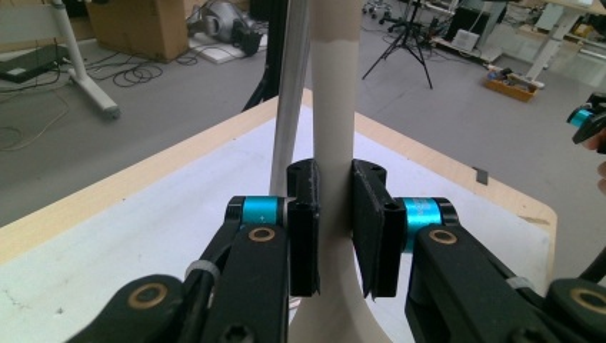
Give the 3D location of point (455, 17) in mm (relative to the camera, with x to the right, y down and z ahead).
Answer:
(1599, -1589, 3198)

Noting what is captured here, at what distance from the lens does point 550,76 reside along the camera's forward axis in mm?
3210

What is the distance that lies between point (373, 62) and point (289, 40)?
2.695 meters

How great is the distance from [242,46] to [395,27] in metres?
2.064

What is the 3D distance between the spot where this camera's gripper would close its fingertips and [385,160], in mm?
474

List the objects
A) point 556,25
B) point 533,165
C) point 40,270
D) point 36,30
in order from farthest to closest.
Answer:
point 556,25
point 533,165
point 36,30
point 40,270

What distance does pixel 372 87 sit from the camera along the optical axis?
7.586 ft

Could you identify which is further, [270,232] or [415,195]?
[415,195]

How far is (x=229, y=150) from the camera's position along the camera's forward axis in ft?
1.697

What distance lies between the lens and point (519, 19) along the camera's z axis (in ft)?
11.796

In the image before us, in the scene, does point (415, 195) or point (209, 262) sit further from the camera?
point (415, 195)

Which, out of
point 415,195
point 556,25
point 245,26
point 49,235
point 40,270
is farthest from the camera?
point 556,25

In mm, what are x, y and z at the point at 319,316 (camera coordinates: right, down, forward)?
(6, 51, 108)

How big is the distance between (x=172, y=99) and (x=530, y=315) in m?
1.908

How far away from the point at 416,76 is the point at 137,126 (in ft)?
7.166

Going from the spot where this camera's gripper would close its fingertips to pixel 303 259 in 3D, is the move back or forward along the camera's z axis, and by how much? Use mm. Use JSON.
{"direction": "back", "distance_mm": 35}

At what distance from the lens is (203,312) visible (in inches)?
2.19

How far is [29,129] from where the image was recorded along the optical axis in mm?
1381

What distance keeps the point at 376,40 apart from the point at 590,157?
2032mm

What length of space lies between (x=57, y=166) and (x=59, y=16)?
72.5 cm

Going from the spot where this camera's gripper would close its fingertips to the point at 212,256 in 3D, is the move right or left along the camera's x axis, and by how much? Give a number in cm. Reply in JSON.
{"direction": "left", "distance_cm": 3.0}

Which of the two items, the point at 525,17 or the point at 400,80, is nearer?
the point at 400,80

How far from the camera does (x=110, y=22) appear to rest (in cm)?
193.2

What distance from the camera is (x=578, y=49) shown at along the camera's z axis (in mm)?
3286

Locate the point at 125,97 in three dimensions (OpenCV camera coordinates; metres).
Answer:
(-0.963, -0.396, 1.678)

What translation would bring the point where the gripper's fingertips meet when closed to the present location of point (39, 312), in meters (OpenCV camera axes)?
(-0.263, 0.130, 0.183)

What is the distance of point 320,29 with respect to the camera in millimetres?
87
